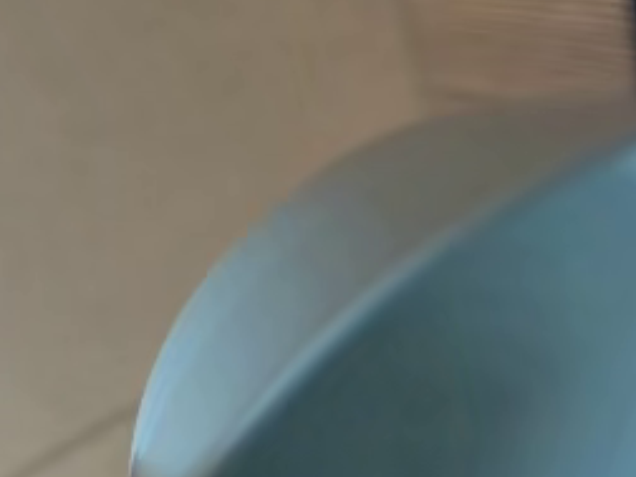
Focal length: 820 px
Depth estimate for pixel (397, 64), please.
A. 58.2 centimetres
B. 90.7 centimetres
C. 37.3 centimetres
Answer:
C
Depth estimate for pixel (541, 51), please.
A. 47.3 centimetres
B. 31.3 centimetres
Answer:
B
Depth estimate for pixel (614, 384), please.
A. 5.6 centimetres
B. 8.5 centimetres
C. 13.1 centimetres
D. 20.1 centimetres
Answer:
C
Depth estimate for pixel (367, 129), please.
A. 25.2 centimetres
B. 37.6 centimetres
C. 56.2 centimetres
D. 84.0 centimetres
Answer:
B
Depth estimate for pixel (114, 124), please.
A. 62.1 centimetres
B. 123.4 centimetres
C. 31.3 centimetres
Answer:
C
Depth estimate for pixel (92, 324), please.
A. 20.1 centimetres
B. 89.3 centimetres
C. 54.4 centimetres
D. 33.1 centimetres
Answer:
D
